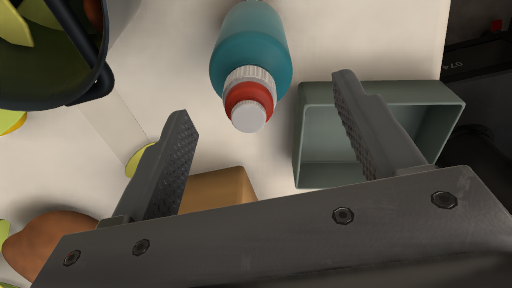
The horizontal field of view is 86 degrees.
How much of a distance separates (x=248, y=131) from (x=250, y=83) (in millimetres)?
24

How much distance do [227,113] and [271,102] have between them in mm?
24

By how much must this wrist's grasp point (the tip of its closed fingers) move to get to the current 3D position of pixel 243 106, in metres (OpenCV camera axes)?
(-0.008, 0.003, -0.021)

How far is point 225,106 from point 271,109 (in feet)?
0.079

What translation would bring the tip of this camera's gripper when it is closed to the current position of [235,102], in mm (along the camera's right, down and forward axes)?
(-12, 0, -16)

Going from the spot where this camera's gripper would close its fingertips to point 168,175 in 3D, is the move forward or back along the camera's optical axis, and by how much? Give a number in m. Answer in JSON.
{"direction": "back", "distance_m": 0.033}

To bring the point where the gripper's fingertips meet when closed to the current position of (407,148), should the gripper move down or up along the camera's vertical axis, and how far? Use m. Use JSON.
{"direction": "down", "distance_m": 0.022}

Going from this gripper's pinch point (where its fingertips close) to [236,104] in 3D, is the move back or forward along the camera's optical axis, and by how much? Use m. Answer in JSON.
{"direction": "back", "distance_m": 0.018}

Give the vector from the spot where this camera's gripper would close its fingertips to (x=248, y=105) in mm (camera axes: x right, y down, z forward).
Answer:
(-6, 2, -22)

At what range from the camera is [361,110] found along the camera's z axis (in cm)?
10.8

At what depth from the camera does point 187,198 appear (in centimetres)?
32.3

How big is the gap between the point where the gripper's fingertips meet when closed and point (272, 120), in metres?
0.150

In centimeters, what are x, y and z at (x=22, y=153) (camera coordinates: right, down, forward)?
(-28.4, 1.2, 33.5)

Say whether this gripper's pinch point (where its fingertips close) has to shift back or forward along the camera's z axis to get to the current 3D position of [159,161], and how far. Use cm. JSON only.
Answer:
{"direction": "back", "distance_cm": 3.2}

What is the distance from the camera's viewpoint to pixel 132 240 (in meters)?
0.073

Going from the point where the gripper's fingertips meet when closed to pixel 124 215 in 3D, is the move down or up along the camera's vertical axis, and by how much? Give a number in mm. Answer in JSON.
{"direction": "down", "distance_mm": 46}

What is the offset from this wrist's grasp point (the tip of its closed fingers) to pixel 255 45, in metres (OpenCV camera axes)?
(-0.002, -0.036, 0.005)

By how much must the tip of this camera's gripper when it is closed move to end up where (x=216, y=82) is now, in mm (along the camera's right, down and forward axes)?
(-27, -18, 20)

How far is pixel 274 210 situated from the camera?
67mm

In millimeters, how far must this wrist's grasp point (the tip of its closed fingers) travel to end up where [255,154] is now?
183
